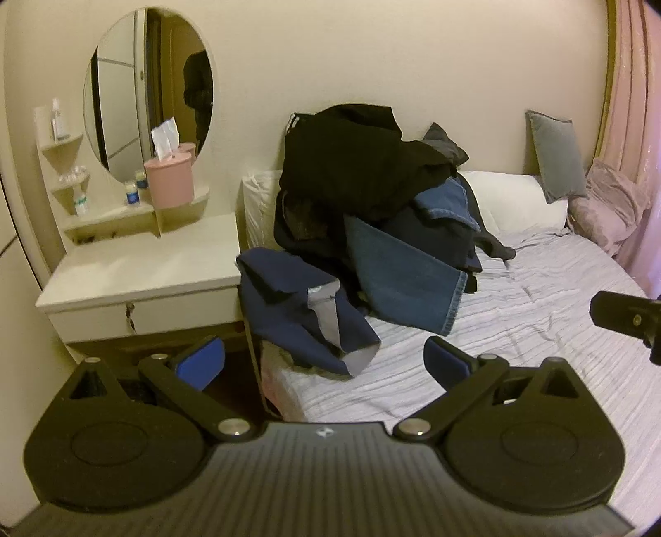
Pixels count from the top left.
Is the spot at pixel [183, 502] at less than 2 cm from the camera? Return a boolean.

False

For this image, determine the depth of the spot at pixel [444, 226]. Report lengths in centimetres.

62.8 cm

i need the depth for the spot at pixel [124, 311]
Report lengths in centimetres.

64.0 cm

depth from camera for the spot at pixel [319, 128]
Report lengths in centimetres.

74.0 cm

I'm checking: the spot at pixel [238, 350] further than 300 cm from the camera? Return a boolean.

False

